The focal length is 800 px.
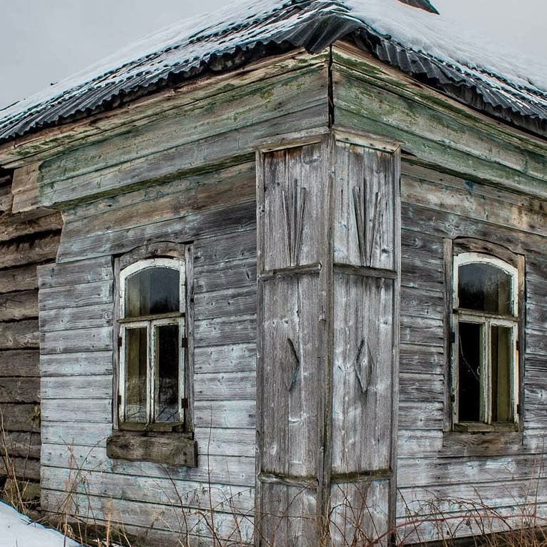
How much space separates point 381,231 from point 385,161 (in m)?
0.45

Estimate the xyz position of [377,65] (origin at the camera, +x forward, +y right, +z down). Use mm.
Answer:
(4783, 616, -1225)

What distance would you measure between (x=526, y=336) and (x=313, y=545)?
2.51 m

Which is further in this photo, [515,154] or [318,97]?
[515,154]

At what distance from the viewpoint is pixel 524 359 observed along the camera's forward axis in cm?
588

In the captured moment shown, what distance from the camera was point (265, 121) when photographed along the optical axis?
5.04m

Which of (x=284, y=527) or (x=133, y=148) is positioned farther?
(x=133, y=148)

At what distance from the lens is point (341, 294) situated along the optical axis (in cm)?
455

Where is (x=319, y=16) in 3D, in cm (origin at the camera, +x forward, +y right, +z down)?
(423, 24, -133)

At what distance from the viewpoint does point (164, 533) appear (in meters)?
5.49

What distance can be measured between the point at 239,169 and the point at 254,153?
0.66ft

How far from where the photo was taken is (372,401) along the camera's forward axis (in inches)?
183

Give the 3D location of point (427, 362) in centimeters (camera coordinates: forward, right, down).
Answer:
(525, 102, 58)

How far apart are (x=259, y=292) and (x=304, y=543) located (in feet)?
4.83

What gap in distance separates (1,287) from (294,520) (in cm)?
401

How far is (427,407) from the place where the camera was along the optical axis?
17.1 feet

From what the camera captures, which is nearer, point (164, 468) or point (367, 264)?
point (367, 264)

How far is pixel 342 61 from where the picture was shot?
15.4 feet

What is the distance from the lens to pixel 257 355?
15.8 feet

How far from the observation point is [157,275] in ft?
19.0

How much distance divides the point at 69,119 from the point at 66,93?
147 cm
